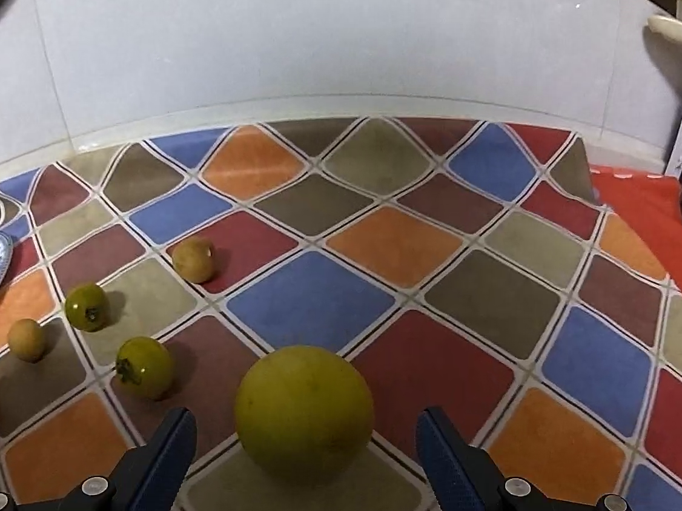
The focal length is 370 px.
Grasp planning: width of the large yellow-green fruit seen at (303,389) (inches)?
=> approx. 1.8in
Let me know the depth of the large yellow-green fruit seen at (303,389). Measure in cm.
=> approx. 11.3cm
